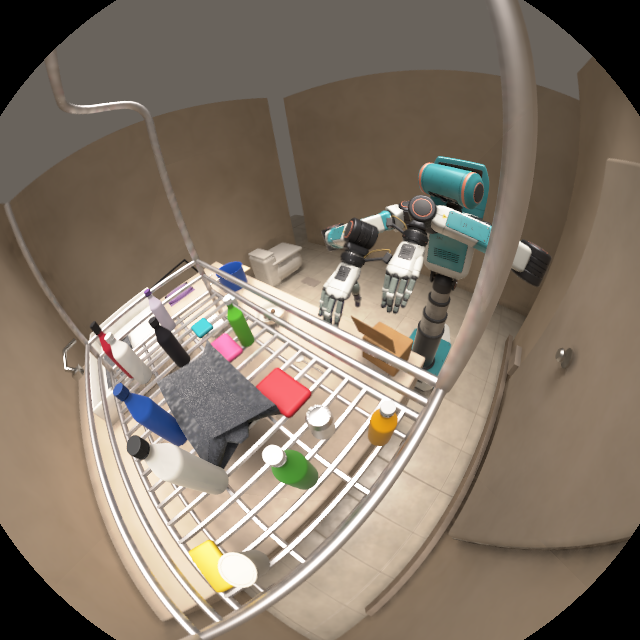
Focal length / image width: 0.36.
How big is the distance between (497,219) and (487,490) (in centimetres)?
102.8

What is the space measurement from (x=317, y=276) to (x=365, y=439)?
7.307 feet

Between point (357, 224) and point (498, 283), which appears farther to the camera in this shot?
point (357, 224)

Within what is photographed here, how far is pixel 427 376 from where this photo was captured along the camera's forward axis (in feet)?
1.164

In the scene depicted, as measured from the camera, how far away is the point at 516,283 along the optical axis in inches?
66.26

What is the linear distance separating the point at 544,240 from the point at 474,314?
2.209m

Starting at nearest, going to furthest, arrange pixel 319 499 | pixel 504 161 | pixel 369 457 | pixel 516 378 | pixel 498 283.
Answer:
pixel 504 161, pixel 498 283, pixel 369 457, pixel 319 499, pixel 516 378

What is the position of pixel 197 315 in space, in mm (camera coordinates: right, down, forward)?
(-508, -19, 856)

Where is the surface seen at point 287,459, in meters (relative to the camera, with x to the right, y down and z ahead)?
(-0.045, 0.192, 0.272)

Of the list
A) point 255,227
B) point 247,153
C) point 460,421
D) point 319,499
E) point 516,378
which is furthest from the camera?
point 255,227

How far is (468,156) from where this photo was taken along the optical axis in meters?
1.326

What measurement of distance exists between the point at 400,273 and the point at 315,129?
268.8cm

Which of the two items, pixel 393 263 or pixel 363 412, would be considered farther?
pixel 363 412

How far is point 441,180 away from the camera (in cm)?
59.2

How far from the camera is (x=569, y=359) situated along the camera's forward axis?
42.8 centimetres

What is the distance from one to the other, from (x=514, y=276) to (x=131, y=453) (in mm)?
2713

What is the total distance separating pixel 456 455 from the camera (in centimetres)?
108.4

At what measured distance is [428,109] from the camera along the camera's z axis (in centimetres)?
123.8

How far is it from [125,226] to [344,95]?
252.5 cm

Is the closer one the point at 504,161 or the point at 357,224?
the point at 504,161

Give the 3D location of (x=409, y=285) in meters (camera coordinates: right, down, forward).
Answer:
(0.200, -0.077, 0.480)

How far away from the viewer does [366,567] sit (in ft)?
2.265

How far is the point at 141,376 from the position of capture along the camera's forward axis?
1.940ft
